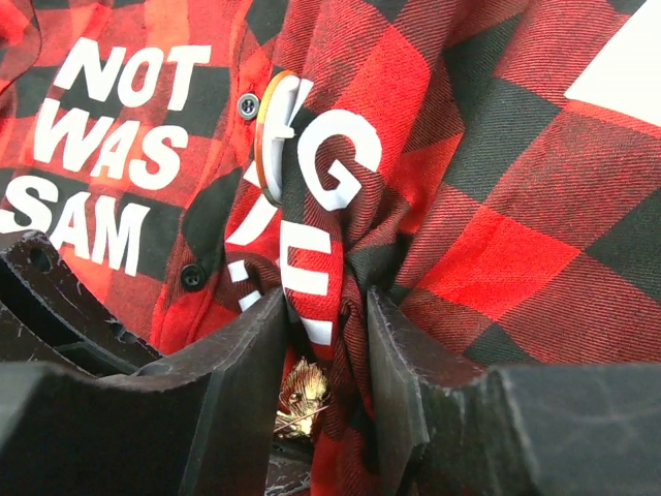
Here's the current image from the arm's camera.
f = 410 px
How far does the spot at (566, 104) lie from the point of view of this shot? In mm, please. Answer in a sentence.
From the viewpoint of this photo, the spot at (566, 104) is 127 millimeters away.

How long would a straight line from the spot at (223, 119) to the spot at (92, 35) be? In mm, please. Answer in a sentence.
The estimated distance from the spot at (92, 35) to the spot at (223, 119) is 152 millimeters.

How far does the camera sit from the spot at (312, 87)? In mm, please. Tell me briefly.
The spot at (312, 87) is at a depth of 126 millimeters.

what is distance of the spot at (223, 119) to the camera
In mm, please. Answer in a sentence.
The camera is separated from the spot at (223, 119) by 229 millimeters.

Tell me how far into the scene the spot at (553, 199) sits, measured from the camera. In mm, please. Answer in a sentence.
Judging by eye, the spot at (553, 199) is 127 millimeters from the camera.

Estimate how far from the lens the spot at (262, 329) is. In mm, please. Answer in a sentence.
The estimated depth of the spot at (262, 329) from the camera is 107 millimeters.

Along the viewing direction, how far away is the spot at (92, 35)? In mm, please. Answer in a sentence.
Judging by eye, the spot at (92, 35) is 290 millimeters from the camera.

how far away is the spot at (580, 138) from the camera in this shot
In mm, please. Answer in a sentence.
The image puts the spot at (580, 138) at a depth of 124 millimeters.

